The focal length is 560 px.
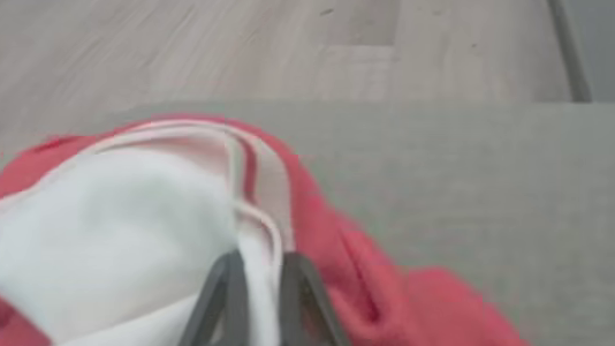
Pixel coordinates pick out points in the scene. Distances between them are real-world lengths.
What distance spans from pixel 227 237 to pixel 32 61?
1.208m

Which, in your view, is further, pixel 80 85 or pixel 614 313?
pixel 80 85

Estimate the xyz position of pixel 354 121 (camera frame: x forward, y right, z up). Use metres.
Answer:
(0.257, 0.021, 0.022)

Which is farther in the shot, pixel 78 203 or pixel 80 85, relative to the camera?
pixel 80 85

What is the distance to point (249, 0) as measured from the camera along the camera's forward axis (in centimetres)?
129.7

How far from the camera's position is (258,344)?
82 millimetres

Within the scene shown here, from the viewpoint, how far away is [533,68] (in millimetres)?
998

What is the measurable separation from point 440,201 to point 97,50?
1.105 meters

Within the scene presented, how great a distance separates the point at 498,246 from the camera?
0.186 m

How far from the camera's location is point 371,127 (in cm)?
25.3

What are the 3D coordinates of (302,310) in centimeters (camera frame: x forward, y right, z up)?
(8.8, -0.1, -2.2)

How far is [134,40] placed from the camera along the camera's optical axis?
1185 millimetres

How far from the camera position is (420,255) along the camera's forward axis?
0.607 feet

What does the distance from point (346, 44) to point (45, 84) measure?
0.584 metres

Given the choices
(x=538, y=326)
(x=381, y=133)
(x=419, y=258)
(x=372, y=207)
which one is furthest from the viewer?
(x=381, y=133)

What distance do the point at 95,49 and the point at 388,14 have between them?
1.998 feet

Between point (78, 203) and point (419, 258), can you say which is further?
point (419, 258)

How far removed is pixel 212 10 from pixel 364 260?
4.037 ft

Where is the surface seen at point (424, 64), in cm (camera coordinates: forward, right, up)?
(102.8, 20.3, 18.8)

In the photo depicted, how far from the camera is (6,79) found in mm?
1099

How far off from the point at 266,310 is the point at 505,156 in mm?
164

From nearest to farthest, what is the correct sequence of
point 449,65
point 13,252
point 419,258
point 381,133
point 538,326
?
1. point 13,252
2. point 538,326
3. point 419,258
4. point 381,133
5. point 449,65

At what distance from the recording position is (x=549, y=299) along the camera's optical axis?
168 millimetres
